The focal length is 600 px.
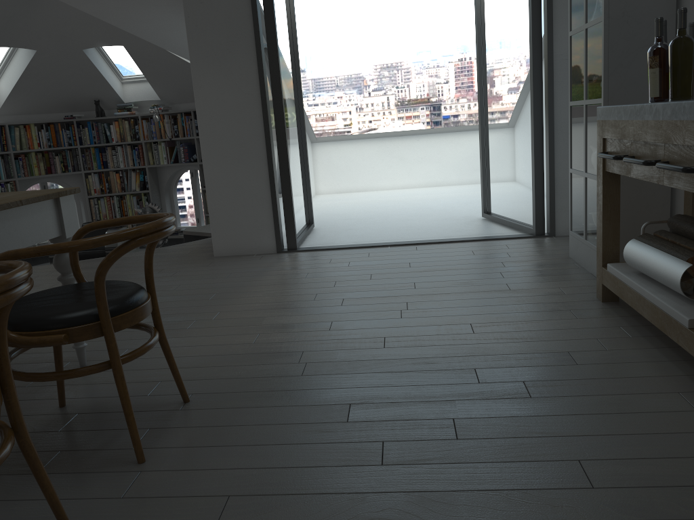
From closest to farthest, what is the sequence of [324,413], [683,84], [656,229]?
[324,413]
[683,84]
[656,229]

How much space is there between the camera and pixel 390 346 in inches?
104

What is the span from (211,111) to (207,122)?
10 cm

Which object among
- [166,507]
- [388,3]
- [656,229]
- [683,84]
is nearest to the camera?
[166,507]

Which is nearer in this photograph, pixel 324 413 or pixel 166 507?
pixel 166 507

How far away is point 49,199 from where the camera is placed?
2.39m

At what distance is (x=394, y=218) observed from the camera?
6094 mm

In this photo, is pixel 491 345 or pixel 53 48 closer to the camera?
pixel 491 345

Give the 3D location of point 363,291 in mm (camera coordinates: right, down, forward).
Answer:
(98, 293, 3549)

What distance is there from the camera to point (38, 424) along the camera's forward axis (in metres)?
2.17

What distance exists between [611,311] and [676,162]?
97 centimetres

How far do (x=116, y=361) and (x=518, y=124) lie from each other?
21.4 m

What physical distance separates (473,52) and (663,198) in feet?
58.1

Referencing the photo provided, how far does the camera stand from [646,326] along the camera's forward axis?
2.65 meters

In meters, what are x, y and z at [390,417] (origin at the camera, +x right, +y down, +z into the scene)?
(0.14, 0.59, 2.02)

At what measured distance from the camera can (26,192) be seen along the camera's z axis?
253cm

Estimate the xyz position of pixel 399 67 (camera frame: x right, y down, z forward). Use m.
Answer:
(1.81, -6.02, 20.68)

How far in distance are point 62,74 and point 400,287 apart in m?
6.94

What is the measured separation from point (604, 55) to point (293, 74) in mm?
9029

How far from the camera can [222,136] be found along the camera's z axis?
4.70 m

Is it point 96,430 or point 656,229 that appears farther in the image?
point 656,229

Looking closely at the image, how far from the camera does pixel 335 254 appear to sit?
4623mm

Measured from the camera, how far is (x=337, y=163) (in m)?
8.59
